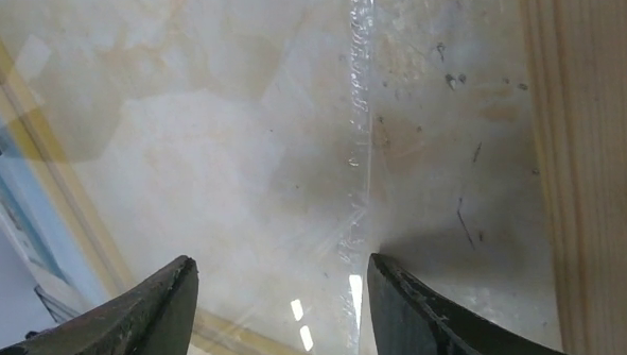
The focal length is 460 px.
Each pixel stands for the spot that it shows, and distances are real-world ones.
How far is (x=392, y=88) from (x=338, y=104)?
0.018m

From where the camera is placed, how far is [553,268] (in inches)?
4.32

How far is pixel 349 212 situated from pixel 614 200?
0.072 m

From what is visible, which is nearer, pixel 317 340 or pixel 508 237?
pixel 508 237

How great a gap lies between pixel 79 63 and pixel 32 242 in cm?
40.6

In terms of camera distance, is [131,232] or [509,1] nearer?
[509,1]

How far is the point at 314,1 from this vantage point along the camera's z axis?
0.385 feet

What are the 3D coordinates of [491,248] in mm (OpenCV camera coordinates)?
(45, 18, 118)

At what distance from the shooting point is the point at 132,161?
9.26 inches

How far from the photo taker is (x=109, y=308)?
0.311ft

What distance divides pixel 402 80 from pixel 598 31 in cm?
4.1

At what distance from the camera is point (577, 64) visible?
0.285 feet

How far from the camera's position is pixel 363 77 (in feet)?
0.390

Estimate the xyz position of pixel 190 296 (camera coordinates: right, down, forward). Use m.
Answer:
(-0.037, 0.036, 0.135)

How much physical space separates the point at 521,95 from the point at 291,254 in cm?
10.9

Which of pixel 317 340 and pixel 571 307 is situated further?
pixel 317 340

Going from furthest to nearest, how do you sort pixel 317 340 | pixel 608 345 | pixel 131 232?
pixel 131 232 > pixel 317 340 > pixel 608 345

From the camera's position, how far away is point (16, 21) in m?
0.245

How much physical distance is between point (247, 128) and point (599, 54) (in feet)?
0.347

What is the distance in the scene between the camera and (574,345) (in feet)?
0.380

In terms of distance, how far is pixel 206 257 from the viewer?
23.3 cm

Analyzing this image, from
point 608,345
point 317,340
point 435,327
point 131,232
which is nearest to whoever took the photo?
point 435,327

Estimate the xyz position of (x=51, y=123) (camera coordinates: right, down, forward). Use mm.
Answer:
(-169, -35, 289)
